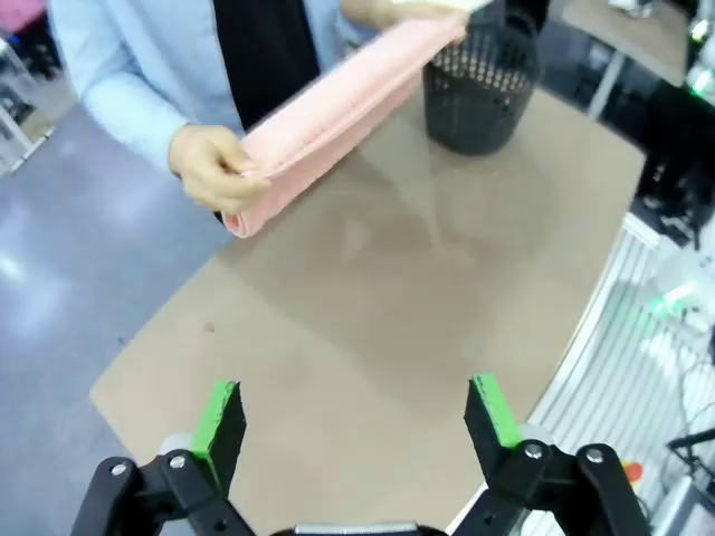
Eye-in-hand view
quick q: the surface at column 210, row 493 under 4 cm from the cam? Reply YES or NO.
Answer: NO
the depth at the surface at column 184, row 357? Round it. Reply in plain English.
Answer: It's 62 cm away.
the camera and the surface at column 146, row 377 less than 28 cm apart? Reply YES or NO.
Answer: NO
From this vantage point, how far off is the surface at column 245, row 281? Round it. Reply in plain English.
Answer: 68 cm, roughly.
